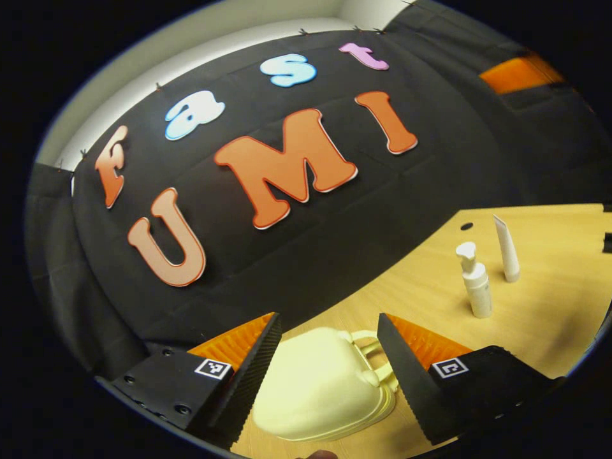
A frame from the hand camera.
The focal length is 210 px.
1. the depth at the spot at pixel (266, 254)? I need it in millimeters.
669 millimeters
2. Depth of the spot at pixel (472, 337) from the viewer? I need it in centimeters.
23.0 centimeters
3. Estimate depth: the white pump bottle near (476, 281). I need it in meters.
0.246 meters
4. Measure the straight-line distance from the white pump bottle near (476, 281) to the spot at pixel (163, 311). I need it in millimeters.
972 millimeters
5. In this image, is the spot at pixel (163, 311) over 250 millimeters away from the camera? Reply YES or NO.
YES
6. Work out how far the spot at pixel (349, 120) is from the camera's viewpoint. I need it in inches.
26.5 inches
